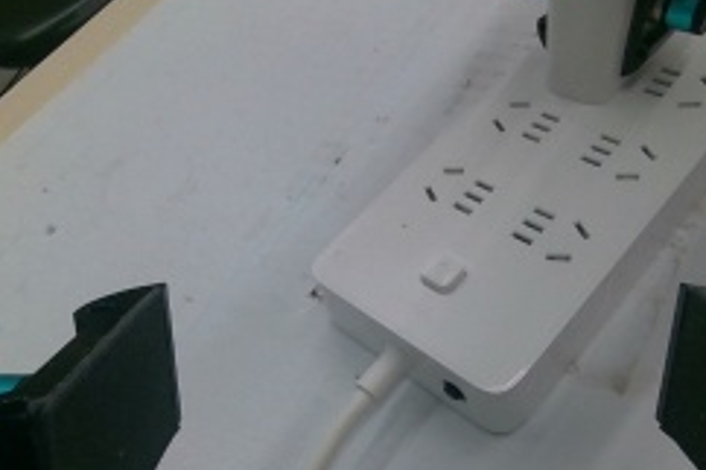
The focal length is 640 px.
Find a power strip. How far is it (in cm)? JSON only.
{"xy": [479, 272], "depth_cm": 21.1}
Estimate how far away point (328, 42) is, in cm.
35.7
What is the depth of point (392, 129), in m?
0.304
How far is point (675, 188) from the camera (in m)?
0.213
